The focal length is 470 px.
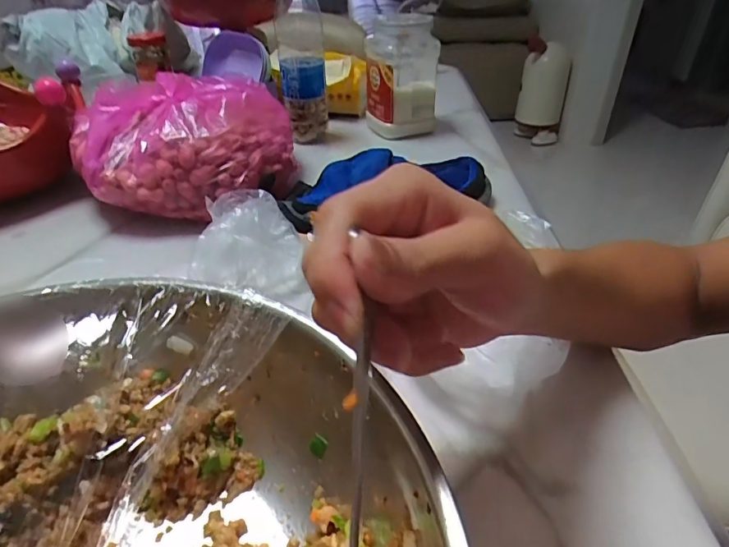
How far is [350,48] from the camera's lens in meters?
1.125

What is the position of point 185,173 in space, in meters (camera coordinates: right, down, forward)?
(-0.178, -0.099, 0.461)

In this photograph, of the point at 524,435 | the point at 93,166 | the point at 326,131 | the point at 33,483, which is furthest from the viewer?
the point at 326,131

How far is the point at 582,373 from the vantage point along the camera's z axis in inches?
13.08

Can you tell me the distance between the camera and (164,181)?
45.9cm

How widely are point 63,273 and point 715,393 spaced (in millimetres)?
911

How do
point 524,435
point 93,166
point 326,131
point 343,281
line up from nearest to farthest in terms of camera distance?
point 343,281 → point 524,435 → point 93,166 → point 326,131

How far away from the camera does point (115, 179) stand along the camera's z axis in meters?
0.453

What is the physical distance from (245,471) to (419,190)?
0.186 m

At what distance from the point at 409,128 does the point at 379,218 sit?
0.550m

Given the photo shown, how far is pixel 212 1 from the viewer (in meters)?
0.677

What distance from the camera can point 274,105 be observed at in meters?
0.542

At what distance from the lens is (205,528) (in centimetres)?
24.2

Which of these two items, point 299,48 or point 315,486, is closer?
point 315,486

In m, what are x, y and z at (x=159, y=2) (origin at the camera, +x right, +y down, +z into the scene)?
(-0.325, -0.431, 0.740)

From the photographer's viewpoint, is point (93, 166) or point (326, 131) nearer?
point (93, 166)

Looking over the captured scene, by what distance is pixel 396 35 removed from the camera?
610 mm

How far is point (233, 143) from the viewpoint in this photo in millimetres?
481

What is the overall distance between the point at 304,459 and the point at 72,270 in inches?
12.67

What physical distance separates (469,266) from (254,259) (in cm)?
27.8

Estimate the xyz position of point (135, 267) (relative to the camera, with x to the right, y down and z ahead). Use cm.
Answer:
(-21.4, -0.6, 43.6)

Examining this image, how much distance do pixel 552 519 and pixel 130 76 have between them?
3.059ft

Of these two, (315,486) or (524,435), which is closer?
(315,486)
